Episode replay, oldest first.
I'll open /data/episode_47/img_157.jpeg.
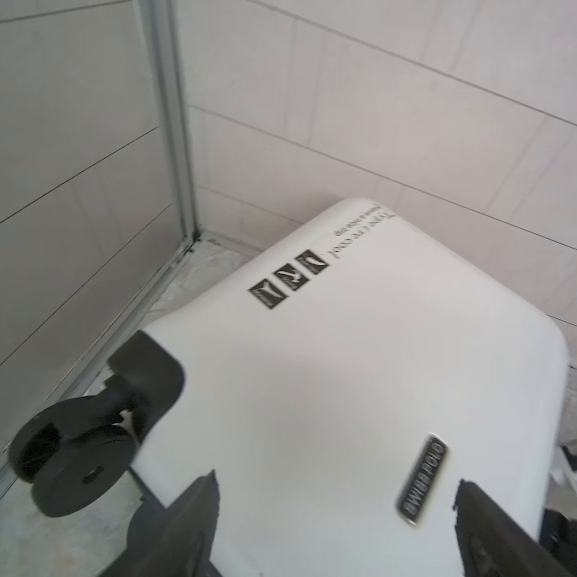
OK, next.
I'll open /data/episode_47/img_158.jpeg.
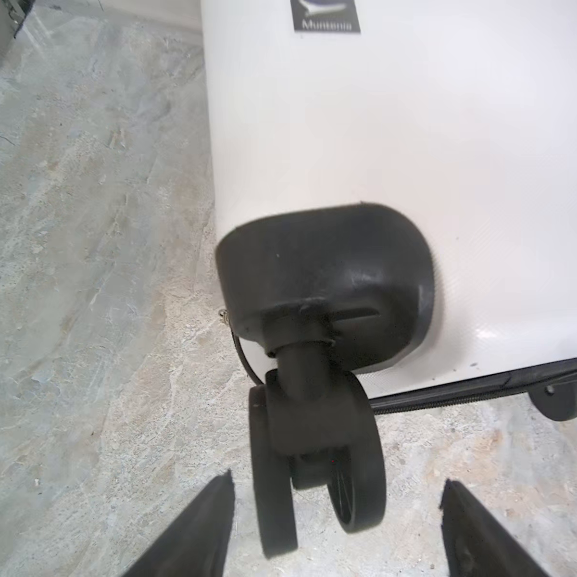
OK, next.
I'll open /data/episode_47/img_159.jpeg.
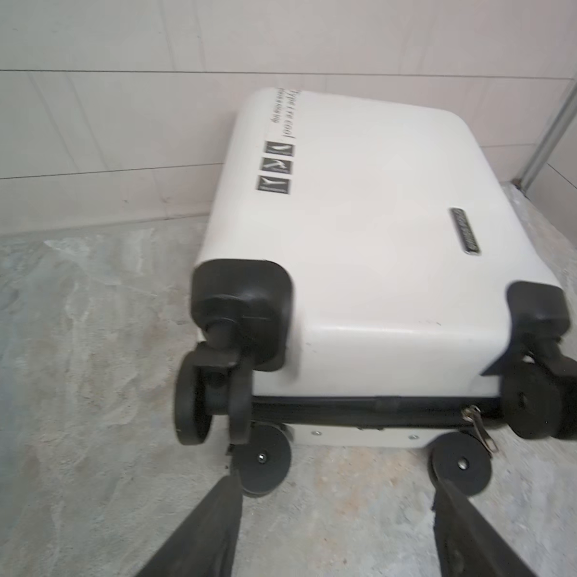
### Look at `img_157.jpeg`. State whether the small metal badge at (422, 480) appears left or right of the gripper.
Right.

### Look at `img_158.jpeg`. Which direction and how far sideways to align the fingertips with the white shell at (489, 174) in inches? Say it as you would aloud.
Right by two inches.

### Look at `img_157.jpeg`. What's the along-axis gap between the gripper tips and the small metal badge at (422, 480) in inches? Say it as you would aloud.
Three inches.

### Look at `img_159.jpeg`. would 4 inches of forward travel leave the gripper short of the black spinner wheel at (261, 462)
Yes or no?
Yes.

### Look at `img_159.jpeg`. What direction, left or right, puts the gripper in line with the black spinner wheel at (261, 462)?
Left.

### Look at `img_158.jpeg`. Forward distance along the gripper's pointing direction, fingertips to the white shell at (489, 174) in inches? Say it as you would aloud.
Three inches.

